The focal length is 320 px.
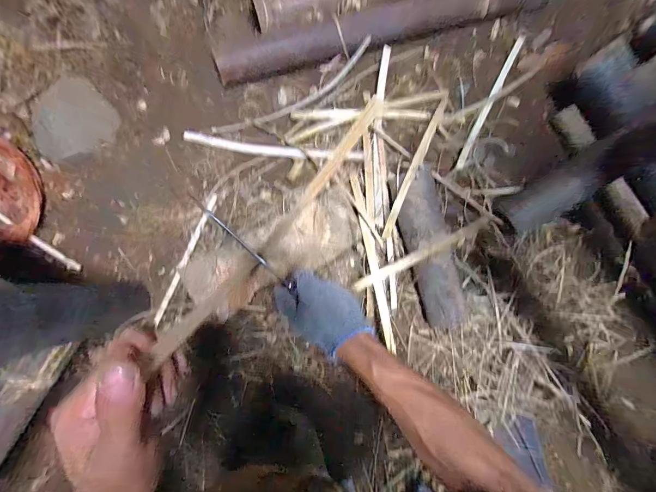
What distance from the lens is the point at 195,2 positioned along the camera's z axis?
1.941 ft

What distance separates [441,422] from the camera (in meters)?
0.333

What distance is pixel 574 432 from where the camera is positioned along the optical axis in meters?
0.578

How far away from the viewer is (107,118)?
0.555m

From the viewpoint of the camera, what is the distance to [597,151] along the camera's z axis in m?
0.570

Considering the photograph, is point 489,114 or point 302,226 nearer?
point 302,226

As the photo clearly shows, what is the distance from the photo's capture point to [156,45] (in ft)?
1.894

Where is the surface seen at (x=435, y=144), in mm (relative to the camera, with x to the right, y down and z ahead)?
(203, -193, 604)

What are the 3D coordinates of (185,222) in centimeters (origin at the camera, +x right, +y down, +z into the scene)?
(-24.7, -4.1, 55.2)

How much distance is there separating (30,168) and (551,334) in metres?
0.944

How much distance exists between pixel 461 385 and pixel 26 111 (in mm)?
887

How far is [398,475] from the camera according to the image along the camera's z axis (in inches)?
22.06

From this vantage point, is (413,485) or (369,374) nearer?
(369,374)

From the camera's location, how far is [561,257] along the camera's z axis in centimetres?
62.5

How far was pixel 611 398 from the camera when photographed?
0.639m

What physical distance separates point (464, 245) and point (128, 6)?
748 mm

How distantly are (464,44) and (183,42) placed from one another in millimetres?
538

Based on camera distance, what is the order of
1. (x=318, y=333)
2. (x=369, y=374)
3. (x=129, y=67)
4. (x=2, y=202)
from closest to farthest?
(x=369, y=374) < (x=318, y=333) < (x=2, y=202) < (x=129, y=67)

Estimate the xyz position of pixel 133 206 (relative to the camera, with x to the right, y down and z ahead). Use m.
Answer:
(-0.334, -0.068, 0.545)

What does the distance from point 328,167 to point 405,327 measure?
32.3 cm

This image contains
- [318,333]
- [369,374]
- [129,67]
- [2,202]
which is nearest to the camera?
[369,374]

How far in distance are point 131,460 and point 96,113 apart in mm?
585

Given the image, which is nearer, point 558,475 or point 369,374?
point 369,374
